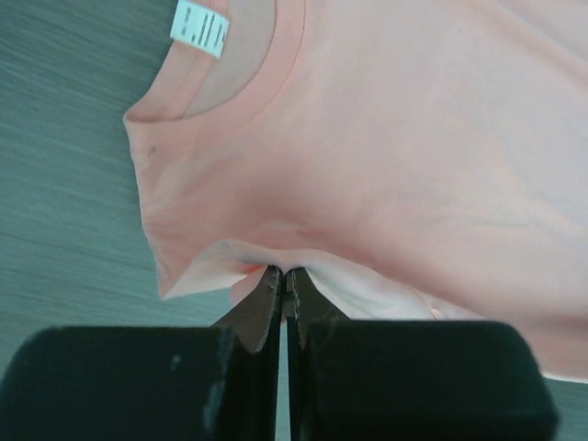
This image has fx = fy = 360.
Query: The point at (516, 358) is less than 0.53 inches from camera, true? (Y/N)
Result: N
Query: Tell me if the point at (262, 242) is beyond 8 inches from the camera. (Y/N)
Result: Y
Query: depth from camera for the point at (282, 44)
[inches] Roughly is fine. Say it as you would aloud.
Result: ten inches
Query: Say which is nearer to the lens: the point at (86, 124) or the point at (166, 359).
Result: the point at (166, 359)
